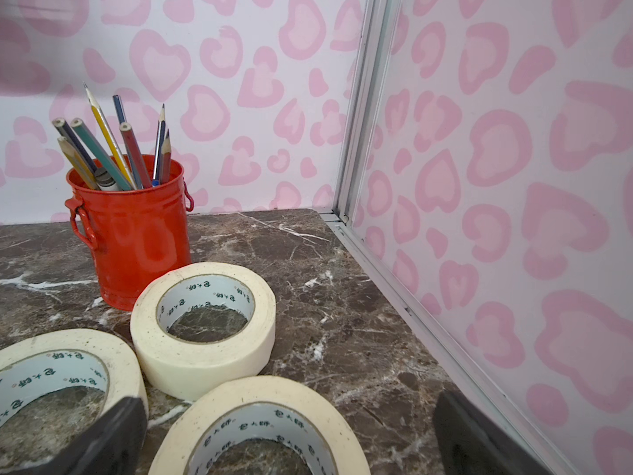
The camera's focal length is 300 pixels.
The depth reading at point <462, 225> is 36.8 cm.
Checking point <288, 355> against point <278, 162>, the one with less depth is point <288, 355>.
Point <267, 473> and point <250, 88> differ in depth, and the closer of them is point <267, 473>.
